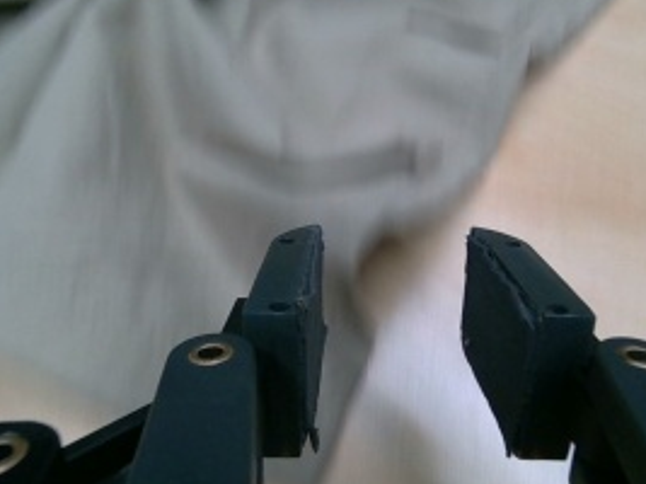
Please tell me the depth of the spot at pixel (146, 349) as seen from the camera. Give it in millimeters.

133 millimeters

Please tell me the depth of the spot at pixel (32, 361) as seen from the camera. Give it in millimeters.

140 millimeters

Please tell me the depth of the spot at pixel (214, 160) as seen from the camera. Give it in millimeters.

178 millimeters

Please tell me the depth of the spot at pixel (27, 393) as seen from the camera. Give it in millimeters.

135 millimeters

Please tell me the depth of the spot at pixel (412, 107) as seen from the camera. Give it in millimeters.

195 millimeters

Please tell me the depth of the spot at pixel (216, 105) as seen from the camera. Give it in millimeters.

191 millimeters

